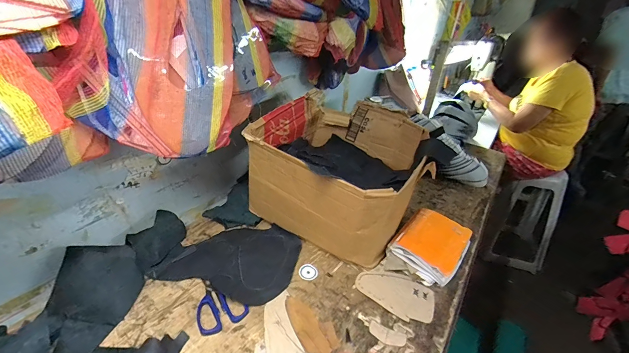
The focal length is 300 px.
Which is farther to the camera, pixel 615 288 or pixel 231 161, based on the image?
pixel 615 288

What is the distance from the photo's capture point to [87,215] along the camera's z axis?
22.20 inches

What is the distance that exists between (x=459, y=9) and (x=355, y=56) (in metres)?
1.647

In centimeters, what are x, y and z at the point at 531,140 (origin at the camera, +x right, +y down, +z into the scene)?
(101.2, -16.9, 138.4)

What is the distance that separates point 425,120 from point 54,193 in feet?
3.350

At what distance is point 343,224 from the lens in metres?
0.596

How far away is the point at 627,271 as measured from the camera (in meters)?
1.203

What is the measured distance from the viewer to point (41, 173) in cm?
40.2

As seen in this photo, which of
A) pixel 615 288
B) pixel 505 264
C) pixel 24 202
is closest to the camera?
pixel 24 202

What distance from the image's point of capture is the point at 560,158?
1388 mm

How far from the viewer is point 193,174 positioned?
2.380ft

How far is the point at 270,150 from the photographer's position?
60.3 cm

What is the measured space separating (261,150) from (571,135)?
1.465 meters

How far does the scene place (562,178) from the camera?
144.6cm

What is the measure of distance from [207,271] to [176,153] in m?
0.271

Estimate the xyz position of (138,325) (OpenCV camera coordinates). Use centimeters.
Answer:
(-30.6, 26.0, 51.7)

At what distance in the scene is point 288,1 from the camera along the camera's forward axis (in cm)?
57.9

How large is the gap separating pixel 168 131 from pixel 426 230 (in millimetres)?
583

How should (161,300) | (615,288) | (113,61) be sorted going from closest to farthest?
1. (113,61)
2. (161,300)
3. (615,288)

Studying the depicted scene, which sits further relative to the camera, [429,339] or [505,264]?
[505,264]

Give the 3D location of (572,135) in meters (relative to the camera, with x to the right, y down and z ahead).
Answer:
(1.163, -0.184, 1.338)

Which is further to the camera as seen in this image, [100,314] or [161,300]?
[161,300]

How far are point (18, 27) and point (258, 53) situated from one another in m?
0.394
